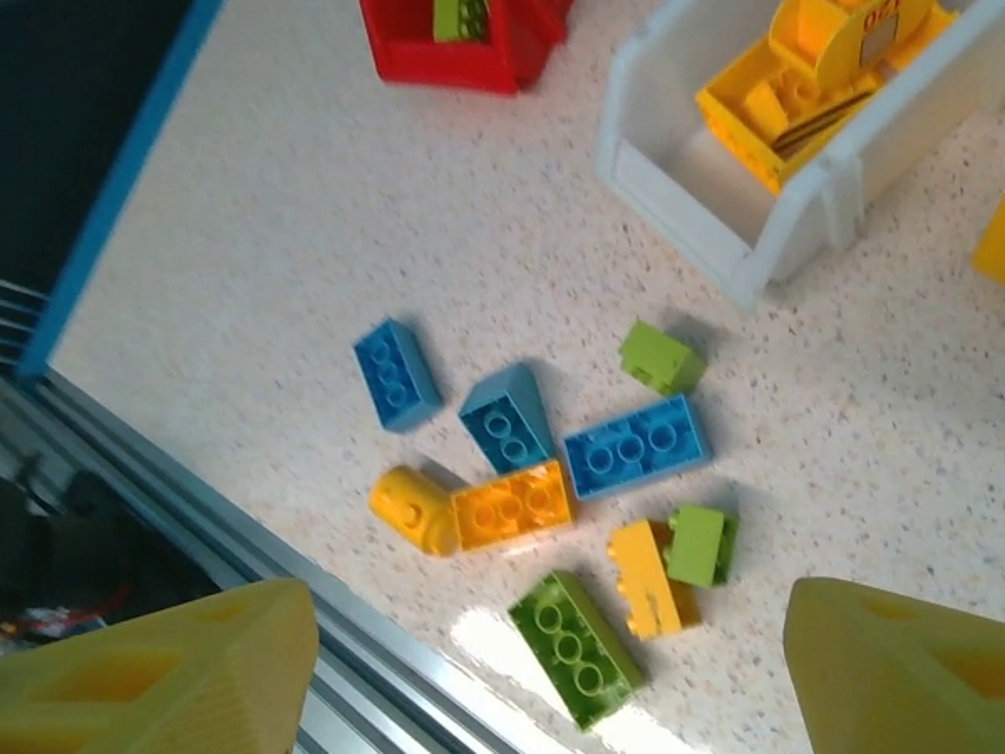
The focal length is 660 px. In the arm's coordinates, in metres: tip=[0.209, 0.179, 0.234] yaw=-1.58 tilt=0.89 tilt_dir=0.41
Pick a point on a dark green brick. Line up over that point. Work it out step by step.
Dark green brick: pixel (573, 649)
Where the gripper would land: (777, 595)
Gap right in the image ≈ -0.091 m
Gap up in the image ≈ -0.023 m
Image right, in the arm's axes = (cos(yaw), sin(yaw)) = (cos(-1.58), sin(-1.58)) = (-0.009, -1.000)
Image up, in the arm's axes = (-sin(yaw), cos(yaw)) = (1.000, -0.009)
Move = gap right × image right + gap up × image up = -0.091 × (-0.009, -1.000) + (-0.023) × (1.000, -0.009) = (-0.022, 0.091) m
Target = tip + move = (0.209, 0.179) + (-0.022, 0.091) = (0.187, 0.270) m
Distance to move = √((-0.022)² + 0.091²) = 0.094 m
Already lined up (within 0.02 m)? 0.094 ≥ 0.02, so no
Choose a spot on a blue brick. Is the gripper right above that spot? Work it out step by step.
Blue brick: pixel (637, 446)
Where the gripper would land: (777, 595)
Gap right in the image ≈ -0.056 m
Gap up in the image ≈ 0.068 m
Image right, in the arm's axes = (cos(yaw), sin(yaw)) = (cos(-1.58), sin(-1.58)) = (-0.009, -1.000)
Image up, in the arm's axes = (-sin(yaw), cos(yaw)) = (1.000, -0.009)
Move = gap right × image right + gap up × image up = -0.056 × (-0.009, -1.000) + 0.068 × (1.000, -0.009) = (0.069, 0.055) m
Target = tip + move = (0.209, 0.179) + (0.069, 0.055) = (0.278, 0.234) m
Distance to move = √(0.069² + 0.055²) = 0.088 m
Lined up (within 0.02 m)? 0.088 ≥ 0.02, so no
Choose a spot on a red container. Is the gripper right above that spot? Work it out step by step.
Red container: pixel (421, 49)
Where the gripper would land: (777, 595)
Gap right in the image ≈ -0.172 m
Gap up in the image ≈ 0.331 m
Image right, in the arm's axes = (cos(yaw), sin(yaw)) = (cos(-1.58), sin(-1.58)) = (-0.009, -1.000)
Image up, in the arm's axes = (-sin(yaw), cos(yaw)) = (1.000, -0.009)
Move = gap right × image right + gap up × image up = -0.172 × (-0.009, -1.000) + 0.331 × (1.000, -0.009) = (0.333, 0.169) m
Target = tip + move = (0.209, 0.179) + (0.333, 0.169) = (0.542, 0.348) m
Distance to move = √(0.333² + 0.169²) = 0.373 m
Lined up (within 0.02 m)? 0.373 ≥ 0.02, so no
